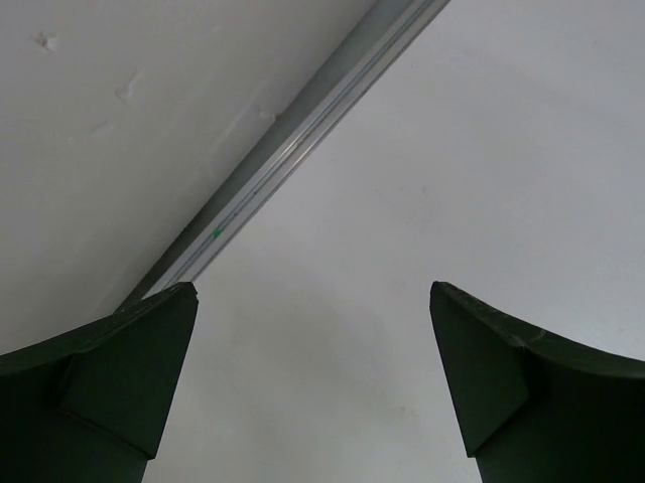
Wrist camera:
Q: Estimate depth: the spot at (405, 147). Measure in inches.
A: 12.9 inches
Q: What's the z-distance of the spot at (251, 418) from the camera, in inches?
A: 11.9 inches
Q: Please tell me the depth of the spot at (611, 221) as seen from the camera. Measure in inches.
A: 10.6 inches
Q: Let me know the depth of the spot at (471, 28). Measure in inches.
A: 13.4 inches
Q: Which of the spot at (22, 287) and the spot at (607, 330) is at the greater distance from the camera?
A: the spot at (22, 287)
Q: Is the spot at (329, 87) nearer than 7.3 inches to the camera or not?
A: no
Q: Work out how far the spot at (607, 330) is from the spot at (611, 221). Measure in inches.
A: 2.9 inches
Q: dist the spot at (251, 418) to the spot at (22, 287), in inches?
A: 8.6 inches
